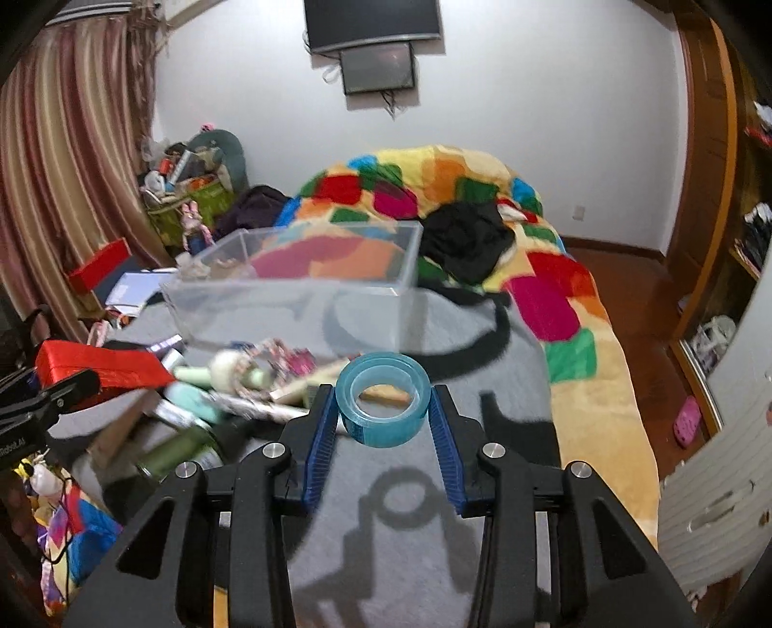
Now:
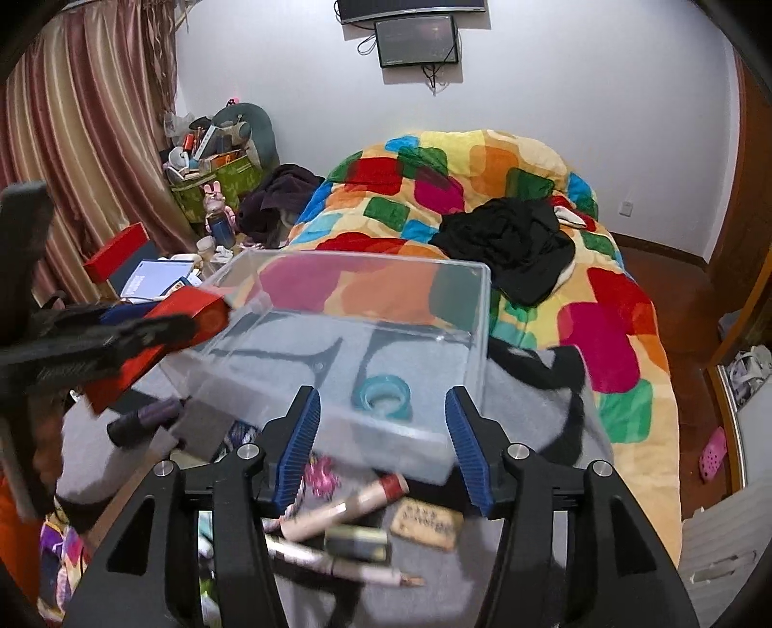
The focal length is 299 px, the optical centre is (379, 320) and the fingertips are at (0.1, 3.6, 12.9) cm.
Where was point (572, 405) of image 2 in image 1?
[497, 311]
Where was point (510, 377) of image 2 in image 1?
[445, 298]
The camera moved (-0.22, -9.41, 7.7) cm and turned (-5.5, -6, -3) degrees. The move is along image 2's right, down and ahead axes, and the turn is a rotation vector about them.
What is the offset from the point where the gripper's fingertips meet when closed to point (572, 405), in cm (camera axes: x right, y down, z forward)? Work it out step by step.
In image 1: (497, 311)
Lens distortion: too large to triangulate
Depth ≈ 19.2 cm
Right of the camera ≈ 15.1 cm
Down from the camera ≈ 6.6 cm
Offset = (right, down, depth) − fingertips = (15.1, 6.6, 19.2) − (0.1, 3.6, 12.9) = (15.0, 3.0, 6.3) cm
Between the fingers? no
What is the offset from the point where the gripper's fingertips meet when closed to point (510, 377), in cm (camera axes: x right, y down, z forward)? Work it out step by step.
In image 1: (445, 298)
Lens distortion: small
Corrected for the turn = (445, 298) rotated by (5.5, 6, 3) degrees = (482, 272)
Disparity in y = 272 − 377 = -105 px
Pixels from centre = 272 − 320 = -48 px
Depth = (focal length × move down − pixels from centre × move ahead) ÷ disparity = (299 × (-9.41) − (-48) × 7.7) ÷ (-105) = (-2813.59 − (-369.6)) ÷ (-105) = -2443.99 ÷ (-105) = 23.3 cm
Right of the camera ≈ 11.1 cm
Down from the camera ≈ 4.7 cm
Offset = (right, down, depth) − fingertips = (11.1, 4.7, 23.3) − (0.1, 3.6, 12.9) = (11.0, 1.1, 10.4) cm
Between the fingers? no
